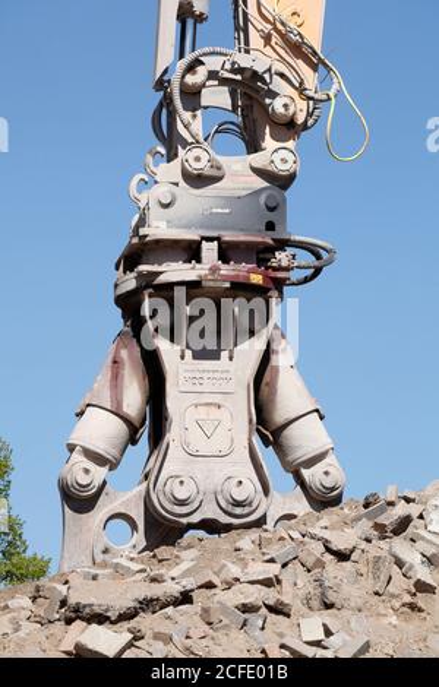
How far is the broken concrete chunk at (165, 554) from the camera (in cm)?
1495.3
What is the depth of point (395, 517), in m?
14.227
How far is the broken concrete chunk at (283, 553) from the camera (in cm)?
1360.9
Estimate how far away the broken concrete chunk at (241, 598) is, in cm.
1293.0
